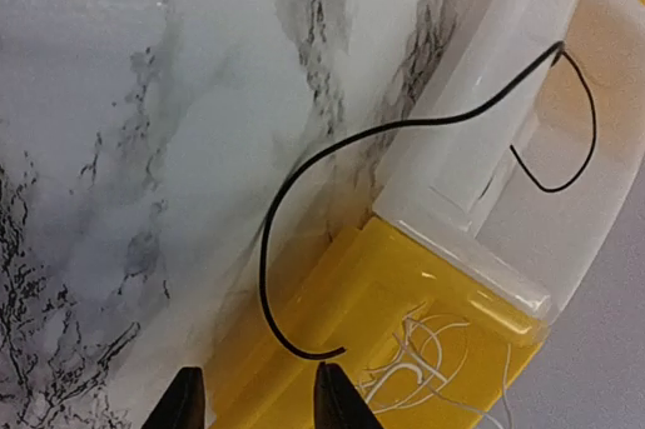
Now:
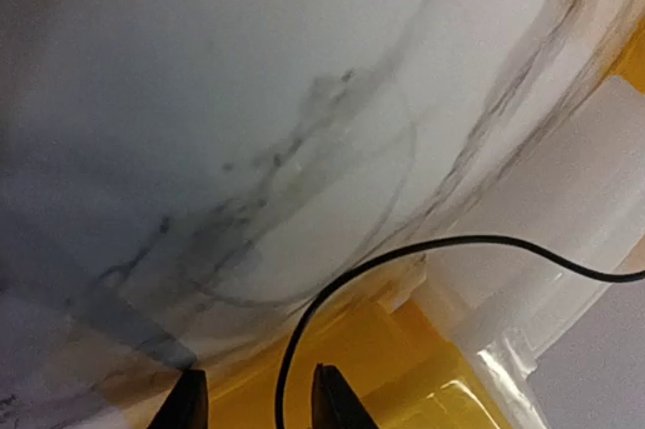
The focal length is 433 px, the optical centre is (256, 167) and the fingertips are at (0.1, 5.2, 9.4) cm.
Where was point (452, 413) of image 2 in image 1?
[409, 280]
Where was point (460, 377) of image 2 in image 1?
[392, 243]
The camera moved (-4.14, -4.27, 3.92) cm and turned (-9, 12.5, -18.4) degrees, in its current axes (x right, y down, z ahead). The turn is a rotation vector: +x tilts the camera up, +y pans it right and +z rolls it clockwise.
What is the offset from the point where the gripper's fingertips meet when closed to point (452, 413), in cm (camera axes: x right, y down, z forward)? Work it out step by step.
In image 1: (409, 280)
Lens distortion: too large to triangulate
Depth by eye: about 8.9 cm
Right of the camera: about 4.9 cm
Down from the camera: about 6.2 cm
Offset = (right, down, depth) - fingertips = (4.9, 6.2, 8.9) - (0.1, 5.2, 9.4) = (4.8, 1.0, -0.5) cm
If I closed now, would that point be between the fingertips? maybe
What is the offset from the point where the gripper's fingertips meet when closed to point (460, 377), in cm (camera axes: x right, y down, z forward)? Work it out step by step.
In image 1: (392, 243)
Lens distortion: too large to triangulate
Depth by eye: about 8.6 cm
Right of the camera: about 4.8 cm
Down from the camera: about 4.9 cm
Offset = (right, down, depth) - fingertips = (4.8, 4.9, 8.6) - (0.1, 5.2, 9.4) = (4.7, -0.3, -0.8) cm
If I closed now, would that point be between the fingertips? maybe
